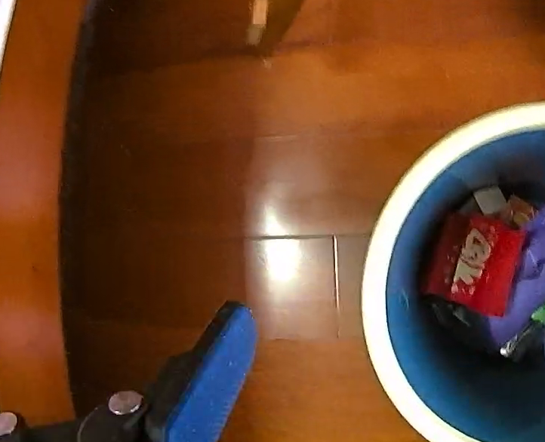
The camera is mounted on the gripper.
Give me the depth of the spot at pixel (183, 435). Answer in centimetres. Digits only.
8.1
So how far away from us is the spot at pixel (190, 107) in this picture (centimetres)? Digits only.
58.2
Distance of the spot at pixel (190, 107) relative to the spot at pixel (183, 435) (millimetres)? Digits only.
540
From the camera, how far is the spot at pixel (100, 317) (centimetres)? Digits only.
62.6
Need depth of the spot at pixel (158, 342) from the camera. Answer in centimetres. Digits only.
59.4
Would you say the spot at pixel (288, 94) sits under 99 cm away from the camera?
Yes
